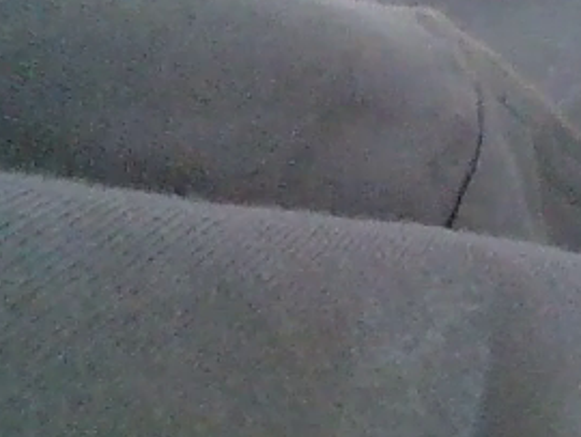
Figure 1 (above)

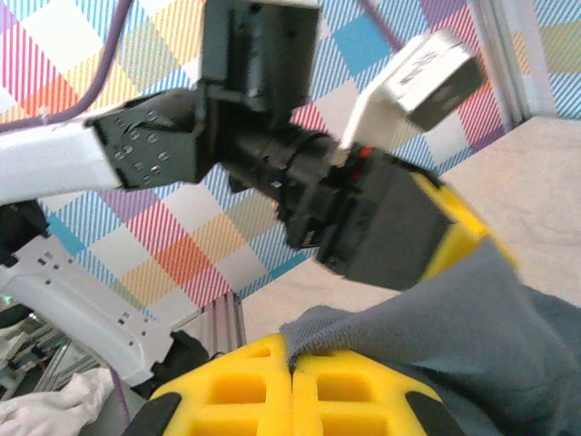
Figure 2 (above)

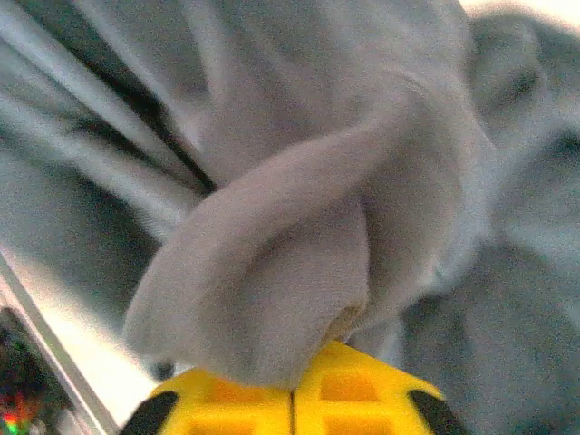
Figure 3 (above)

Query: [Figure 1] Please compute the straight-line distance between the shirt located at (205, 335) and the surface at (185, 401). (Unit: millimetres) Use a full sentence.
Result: Going straight from the shirt located at (205, 335) to the surface at (185, 401) covers 6 millimetres.
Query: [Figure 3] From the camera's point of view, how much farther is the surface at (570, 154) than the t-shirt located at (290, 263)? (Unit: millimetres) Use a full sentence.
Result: From the viewpoint, the surface at (570, 154) is farther than the t-shirt located at (290, 263) by approximately 109 millimetres.
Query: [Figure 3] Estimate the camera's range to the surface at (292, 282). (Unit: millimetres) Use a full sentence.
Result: Looking through the camera, the surface at (292, 282) is about 66 millimetres away.
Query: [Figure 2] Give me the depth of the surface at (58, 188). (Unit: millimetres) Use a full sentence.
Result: The distance between the lens and the surface at (58, 188) is 279 millimetres.
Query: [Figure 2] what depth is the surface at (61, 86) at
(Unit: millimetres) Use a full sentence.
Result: Judging by eye, the surface at (61, 86) is 591 millimetres from the camera.
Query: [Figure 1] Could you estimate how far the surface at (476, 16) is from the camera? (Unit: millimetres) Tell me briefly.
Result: The surface at (476, 16) sits 305 millimetres from the camera.
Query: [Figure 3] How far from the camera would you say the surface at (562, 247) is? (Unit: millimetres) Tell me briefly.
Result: The scene depth at the surface at (562, 247) is 160 millimetres.
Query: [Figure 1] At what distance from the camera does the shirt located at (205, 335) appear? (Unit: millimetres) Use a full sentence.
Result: Measured from the camera, the shirt located at (205, 335) is 69 millimetres away.
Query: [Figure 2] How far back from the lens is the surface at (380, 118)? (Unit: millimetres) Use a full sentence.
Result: The surface at (380, 118) lies at roughly 188 millimetres from the camera.
